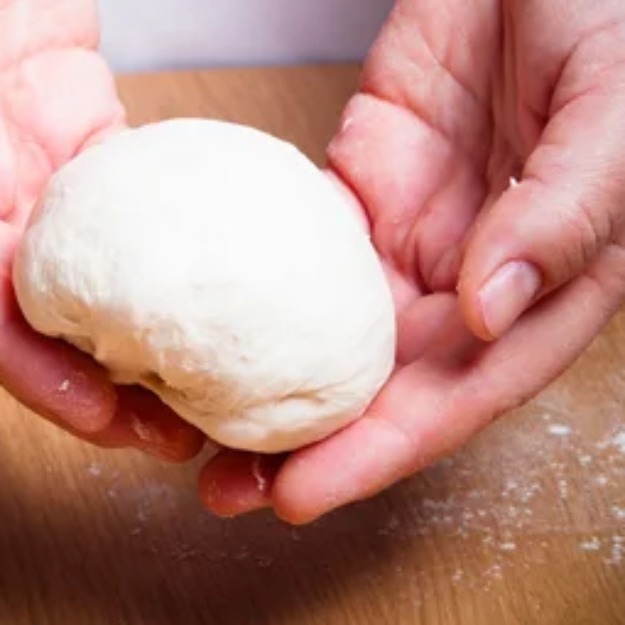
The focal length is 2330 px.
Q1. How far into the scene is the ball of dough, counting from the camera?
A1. 53.8 cm.

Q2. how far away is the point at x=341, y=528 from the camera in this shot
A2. 59.1 cm.

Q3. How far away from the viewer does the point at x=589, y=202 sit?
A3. 53.4 cm.

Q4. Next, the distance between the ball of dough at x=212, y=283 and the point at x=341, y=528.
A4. 9.2 cm.

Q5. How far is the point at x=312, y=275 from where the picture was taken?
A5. 54.9 cm.

